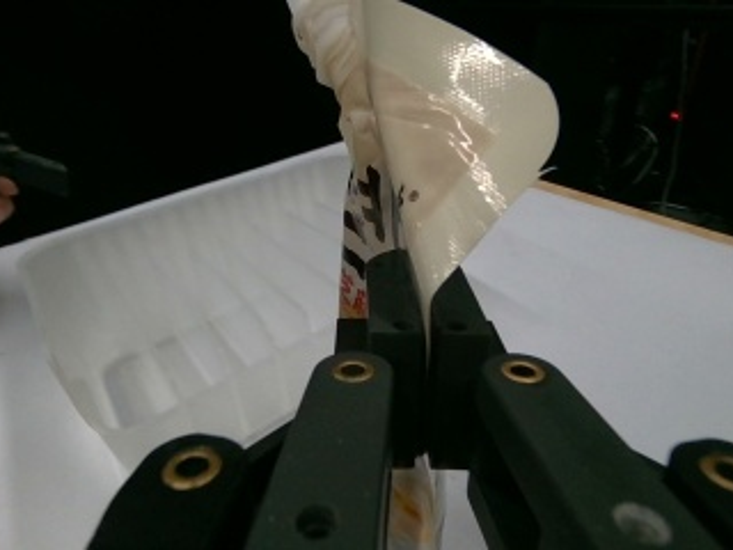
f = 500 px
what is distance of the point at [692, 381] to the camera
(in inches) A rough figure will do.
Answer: 11 inches
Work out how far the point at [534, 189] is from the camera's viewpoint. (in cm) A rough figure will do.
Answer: 51 centimeters
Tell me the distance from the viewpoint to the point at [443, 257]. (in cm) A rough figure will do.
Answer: 10 centimeters
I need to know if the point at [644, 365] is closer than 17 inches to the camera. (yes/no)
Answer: yes
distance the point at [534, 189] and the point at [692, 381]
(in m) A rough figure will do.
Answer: 0.28 meters
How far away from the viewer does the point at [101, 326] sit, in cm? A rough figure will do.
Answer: 31 centimeters
